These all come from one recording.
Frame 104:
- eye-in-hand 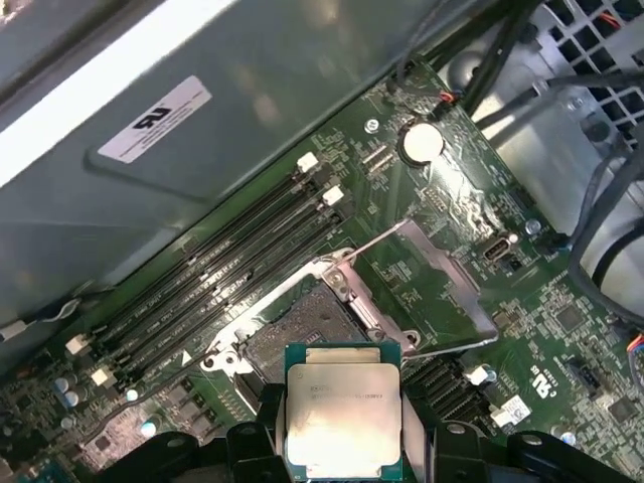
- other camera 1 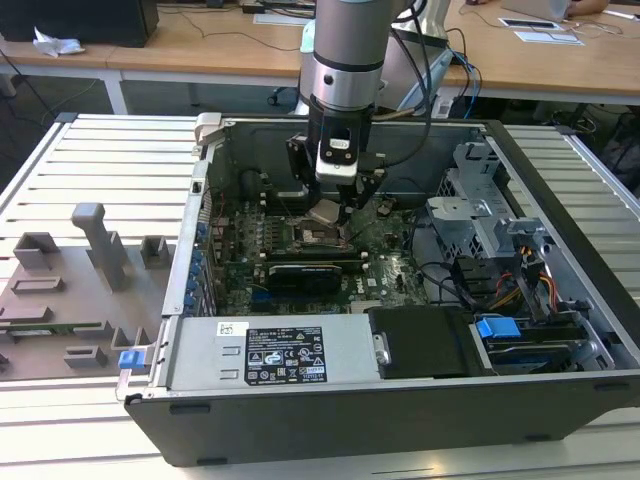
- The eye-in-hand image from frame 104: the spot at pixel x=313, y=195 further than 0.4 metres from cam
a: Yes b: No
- b
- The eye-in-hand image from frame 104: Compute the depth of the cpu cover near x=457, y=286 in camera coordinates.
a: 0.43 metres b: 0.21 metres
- b
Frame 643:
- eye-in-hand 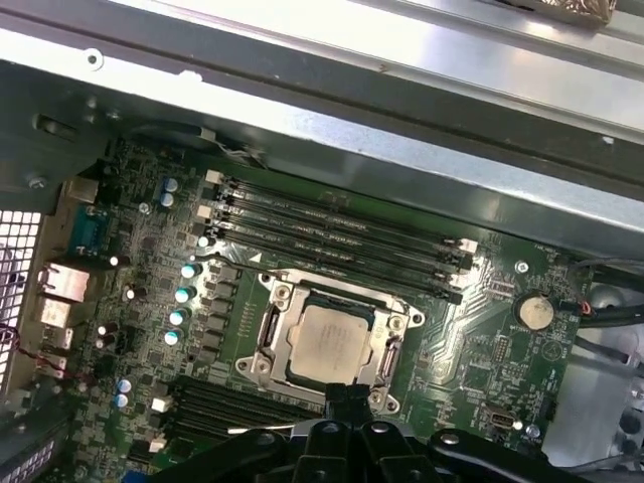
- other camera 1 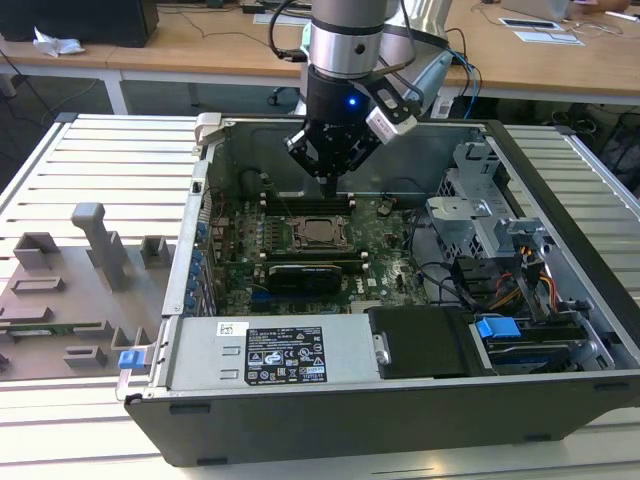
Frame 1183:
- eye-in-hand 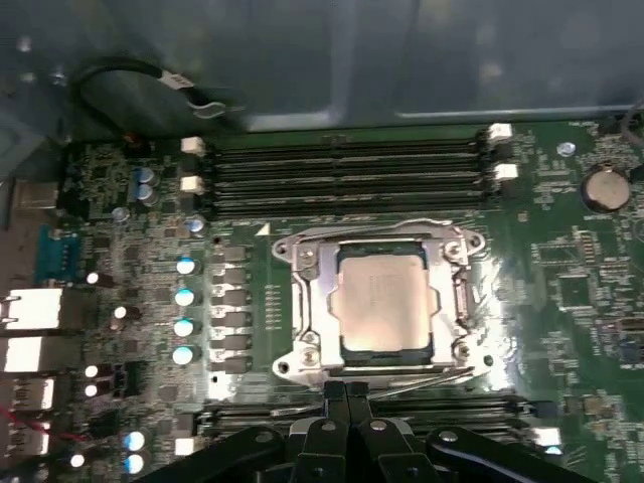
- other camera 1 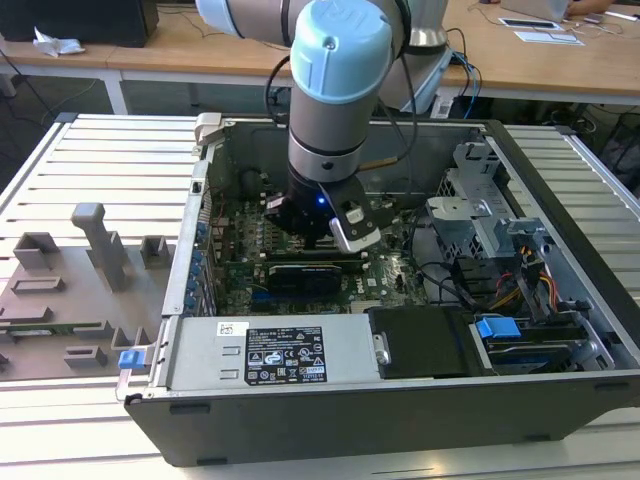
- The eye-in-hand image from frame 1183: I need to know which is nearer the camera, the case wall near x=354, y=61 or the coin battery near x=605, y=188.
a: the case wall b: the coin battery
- a
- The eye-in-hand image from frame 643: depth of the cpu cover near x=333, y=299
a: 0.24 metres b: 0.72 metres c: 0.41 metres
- a
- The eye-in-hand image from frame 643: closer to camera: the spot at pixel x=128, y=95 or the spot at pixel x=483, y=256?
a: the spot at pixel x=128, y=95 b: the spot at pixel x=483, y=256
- a
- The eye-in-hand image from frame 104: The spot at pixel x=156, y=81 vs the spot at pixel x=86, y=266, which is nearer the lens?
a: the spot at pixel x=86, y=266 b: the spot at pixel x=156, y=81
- b
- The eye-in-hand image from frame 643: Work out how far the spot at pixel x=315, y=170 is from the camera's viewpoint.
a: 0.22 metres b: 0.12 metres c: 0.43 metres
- a
